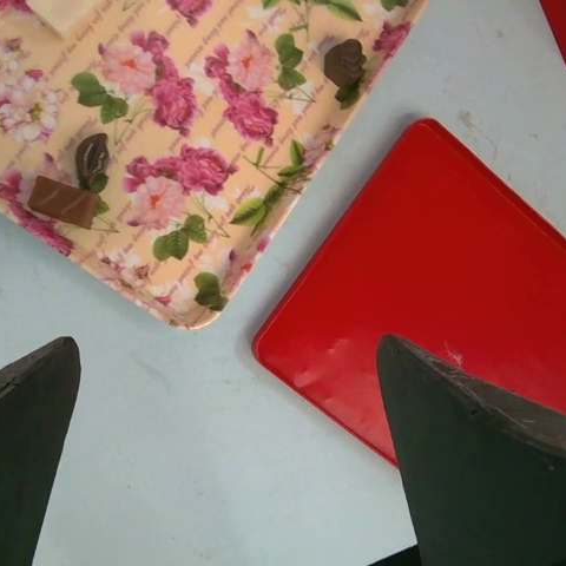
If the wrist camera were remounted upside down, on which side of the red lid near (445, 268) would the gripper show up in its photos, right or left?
right
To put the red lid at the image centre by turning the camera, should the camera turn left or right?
right
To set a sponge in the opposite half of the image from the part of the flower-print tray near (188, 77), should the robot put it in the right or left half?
right
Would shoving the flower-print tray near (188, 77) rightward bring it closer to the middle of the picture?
yes
